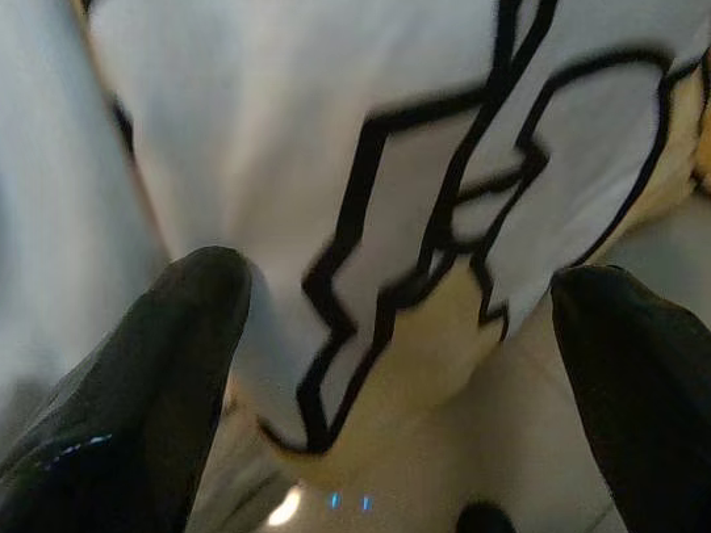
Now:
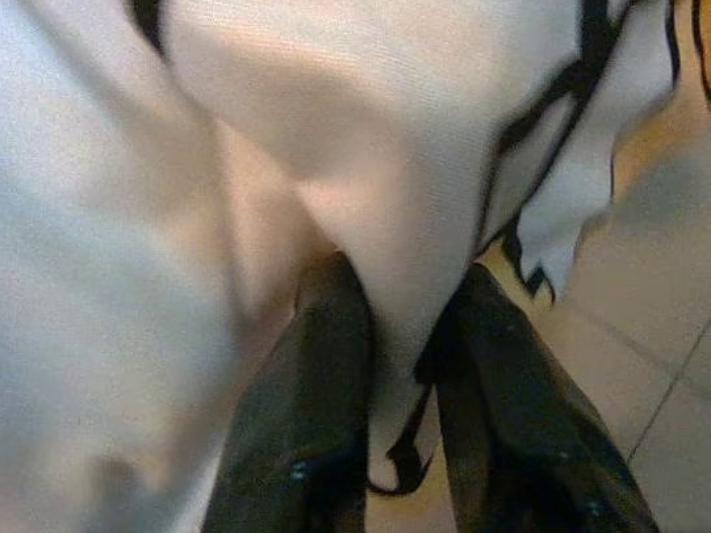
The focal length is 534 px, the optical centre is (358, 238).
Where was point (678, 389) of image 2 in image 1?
hidden
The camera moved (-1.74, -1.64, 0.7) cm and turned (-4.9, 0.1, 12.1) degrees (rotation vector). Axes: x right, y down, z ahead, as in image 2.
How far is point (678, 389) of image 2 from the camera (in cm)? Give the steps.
In image 1: hidden, so can't triangulate
Depth by eye: about 60.6 cm
